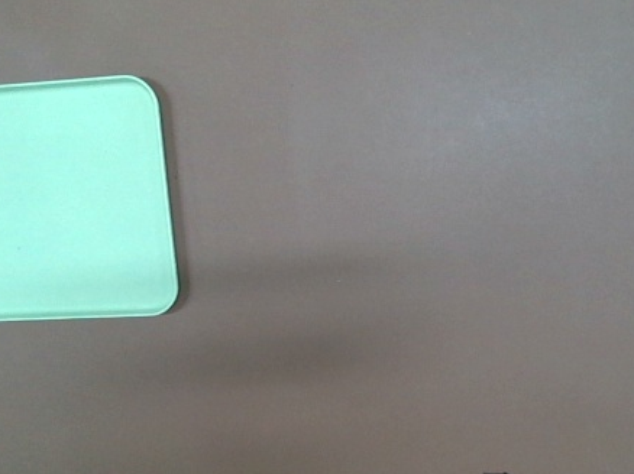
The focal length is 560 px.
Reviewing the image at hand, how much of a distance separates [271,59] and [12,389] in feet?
1.664

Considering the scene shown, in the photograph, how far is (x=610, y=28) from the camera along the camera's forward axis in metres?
0.556

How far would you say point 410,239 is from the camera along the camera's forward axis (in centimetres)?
60.8

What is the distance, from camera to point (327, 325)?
0.633m

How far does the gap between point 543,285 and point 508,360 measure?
93 millimetres

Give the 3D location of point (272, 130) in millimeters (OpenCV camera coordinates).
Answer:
(-46, -113, 619)

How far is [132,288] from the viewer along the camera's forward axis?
658mm

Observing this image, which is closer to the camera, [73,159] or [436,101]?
[436,101]

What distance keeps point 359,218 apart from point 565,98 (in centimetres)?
24.6

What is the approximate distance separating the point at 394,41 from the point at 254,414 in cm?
44.6

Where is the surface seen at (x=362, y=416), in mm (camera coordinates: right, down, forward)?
(53, 210, 637)

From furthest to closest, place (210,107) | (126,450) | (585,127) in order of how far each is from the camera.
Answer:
(126,450), (210,107), (585,127)

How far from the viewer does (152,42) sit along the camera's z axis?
62.9cm

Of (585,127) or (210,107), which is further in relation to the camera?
(210,107)

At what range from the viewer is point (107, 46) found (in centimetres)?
63.6

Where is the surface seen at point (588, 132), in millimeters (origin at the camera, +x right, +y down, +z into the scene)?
(281, -108, 569)

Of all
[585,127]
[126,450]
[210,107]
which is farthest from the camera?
[126,450]

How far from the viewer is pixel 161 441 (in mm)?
679

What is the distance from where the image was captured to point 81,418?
692 mm

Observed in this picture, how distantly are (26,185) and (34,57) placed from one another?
14.1cm

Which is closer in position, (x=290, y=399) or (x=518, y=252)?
(x=518, y=252)

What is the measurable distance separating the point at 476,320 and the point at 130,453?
45.0 cm

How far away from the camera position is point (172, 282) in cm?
65.0
